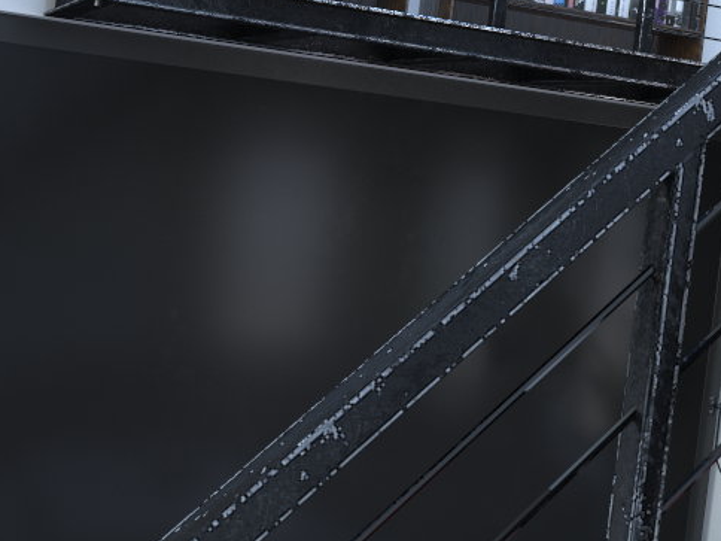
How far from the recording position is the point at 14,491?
15.0 feet

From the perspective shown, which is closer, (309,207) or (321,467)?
(321,467)

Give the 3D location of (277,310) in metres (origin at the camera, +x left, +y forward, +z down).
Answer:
(0.29, 4.80, 0.14)

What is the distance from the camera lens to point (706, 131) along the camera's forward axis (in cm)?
91

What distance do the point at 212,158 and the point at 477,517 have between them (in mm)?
1752

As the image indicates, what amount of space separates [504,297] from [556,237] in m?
0.05

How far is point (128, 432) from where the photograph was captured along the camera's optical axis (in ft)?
15.3

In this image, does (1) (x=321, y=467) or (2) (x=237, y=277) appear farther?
(2) (x=237, y=277)

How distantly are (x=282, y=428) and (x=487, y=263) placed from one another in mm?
4030

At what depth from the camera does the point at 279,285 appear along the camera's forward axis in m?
4.79

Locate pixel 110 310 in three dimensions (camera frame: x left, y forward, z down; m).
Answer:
(0.85, 4.60, 0.13)

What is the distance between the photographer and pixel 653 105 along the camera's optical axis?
503 centimetres

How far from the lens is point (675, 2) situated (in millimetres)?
4780

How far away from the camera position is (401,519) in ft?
16.6

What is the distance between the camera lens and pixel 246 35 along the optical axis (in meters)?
4.44

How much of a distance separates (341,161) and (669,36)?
4.50 ft

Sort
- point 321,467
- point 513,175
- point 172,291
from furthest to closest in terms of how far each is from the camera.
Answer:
point 513,175 → point 172,291 → point 321,467

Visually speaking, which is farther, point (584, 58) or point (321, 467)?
point (584, 58)

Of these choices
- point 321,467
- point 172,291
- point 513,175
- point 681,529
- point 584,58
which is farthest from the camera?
point 681,529

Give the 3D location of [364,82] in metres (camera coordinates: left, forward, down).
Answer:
(-0.01, 4.80, -0.68)

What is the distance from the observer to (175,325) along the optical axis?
4679mm

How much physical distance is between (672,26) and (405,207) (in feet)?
3.94

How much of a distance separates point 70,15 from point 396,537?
2282 millimetres
